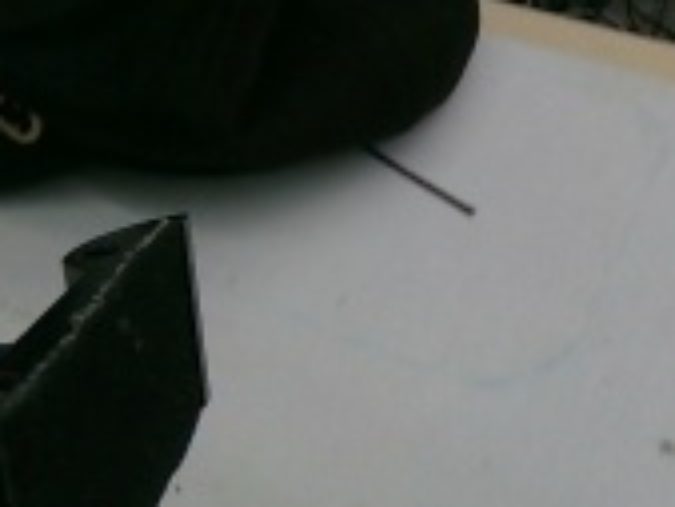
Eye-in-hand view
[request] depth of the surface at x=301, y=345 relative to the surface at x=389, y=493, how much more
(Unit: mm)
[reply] 40 mm
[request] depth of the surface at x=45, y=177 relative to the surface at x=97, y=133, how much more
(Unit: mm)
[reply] 48 mm
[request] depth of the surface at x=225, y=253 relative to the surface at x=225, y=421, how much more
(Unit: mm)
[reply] 54 mm
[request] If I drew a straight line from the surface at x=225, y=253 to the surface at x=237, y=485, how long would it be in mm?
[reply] 94 mm
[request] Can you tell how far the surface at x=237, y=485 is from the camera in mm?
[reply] 240 mm
